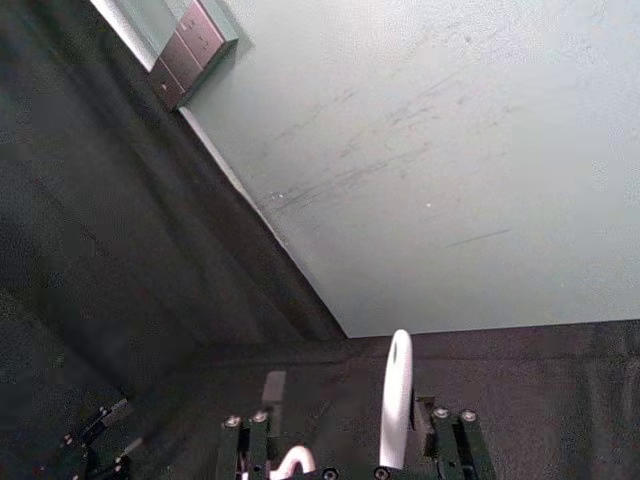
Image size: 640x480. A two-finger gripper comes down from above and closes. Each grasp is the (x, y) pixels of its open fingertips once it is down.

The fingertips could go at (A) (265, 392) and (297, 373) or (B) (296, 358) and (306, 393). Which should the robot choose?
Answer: A

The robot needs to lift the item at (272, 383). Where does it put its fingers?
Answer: [[269, 398], [293, 380]]

